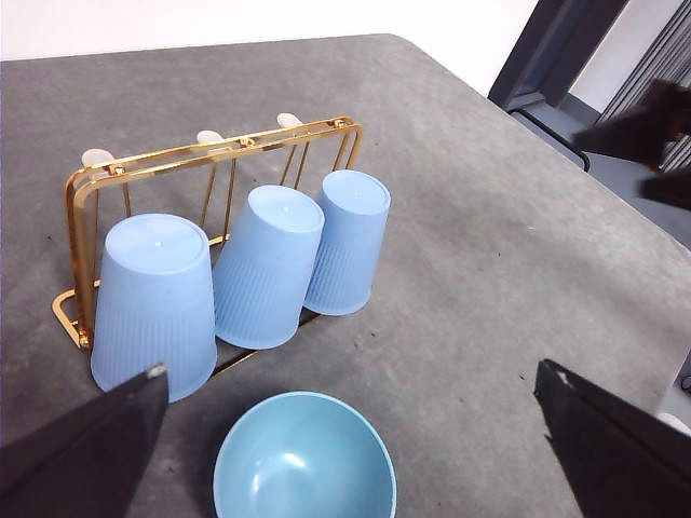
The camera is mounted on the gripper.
With 12 o'clock as straight ahead, which is closer to the direction of the cup for a viewer in front of the camera looking back at it: 3 o'clock or 9 o'clock?
A) 3 o'clock B) 9 o'clock
A
Which of the image's two halves, left or right, should you print if you want the cup out of the print?
A) right B) left
A
